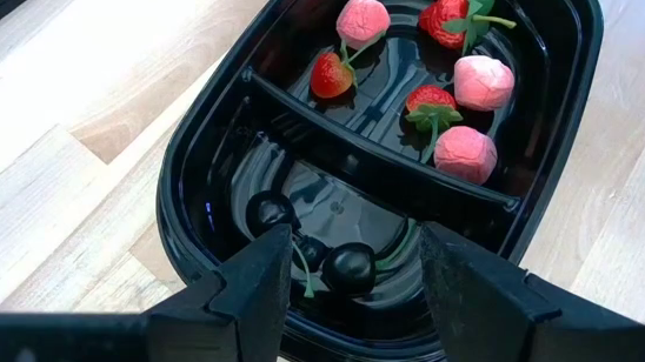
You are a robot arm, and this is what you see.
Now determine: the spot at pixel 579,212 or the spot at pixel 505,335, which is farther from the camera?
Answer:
The spot at pixel 579,212
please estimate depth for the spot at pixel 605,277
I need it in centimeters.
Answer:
19.3cm
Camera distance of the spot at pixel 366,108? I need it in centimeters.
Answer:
22.8cm
